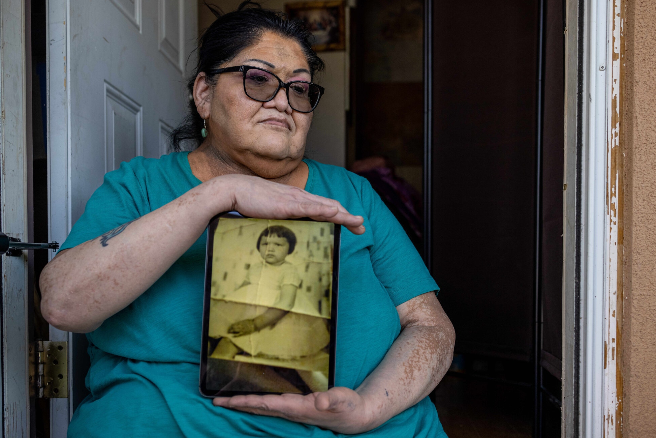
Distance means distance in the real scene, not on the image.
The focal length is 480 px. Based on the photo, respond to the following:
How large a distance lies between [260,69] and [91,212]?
1.56 ft

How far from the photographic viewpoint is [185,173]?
3.63 ft

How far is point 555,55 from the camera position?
58.2 inches

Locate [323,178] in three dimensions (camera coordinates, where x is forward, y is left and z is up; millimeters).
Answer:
(1226, 11, 104)

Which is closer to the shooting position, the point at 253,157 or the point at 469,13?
the point at 253,157

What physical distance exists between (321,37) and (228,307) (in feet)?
10.8

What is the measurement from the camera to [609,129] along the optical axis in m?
1.04

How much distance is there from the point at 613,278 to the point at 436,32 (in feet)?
4.19

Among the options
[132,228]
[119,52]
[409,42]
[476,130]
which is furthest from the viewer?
[409,42]

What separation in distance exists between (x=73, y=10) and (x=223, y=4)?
2740mm

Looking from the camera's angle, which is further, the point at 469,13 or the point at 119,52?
the point at 469,13

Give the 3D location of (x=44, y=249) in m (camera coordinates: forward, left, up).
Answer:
(1.16, 0.68, -0.07)

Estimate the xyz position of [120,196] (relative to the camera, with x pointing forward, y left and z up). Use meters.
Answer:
(1.00, 0.43, 0.05)

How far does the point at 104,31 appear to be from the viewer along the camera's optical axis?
1347mm

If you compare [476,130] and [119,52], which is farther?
[476,130]

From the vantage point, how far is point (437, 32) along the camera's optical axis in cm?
194

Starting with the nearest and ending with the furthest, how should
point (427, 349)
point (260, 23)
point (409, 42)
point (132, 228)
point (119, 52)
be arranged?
point (132, 228) → point (427, 349) → point (260, 23) → point (119, 52) → point (409, 42)

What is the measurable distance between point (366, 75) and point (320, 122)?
1.61 m

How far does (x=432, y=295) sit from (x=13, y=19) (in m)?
1.15

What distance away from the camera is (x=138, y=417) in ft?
2.76

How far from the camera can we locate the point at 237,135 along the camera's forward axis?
1.10 m

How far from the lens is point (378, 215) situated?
1181mm

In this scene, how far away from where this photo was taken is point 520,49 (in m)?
1.78
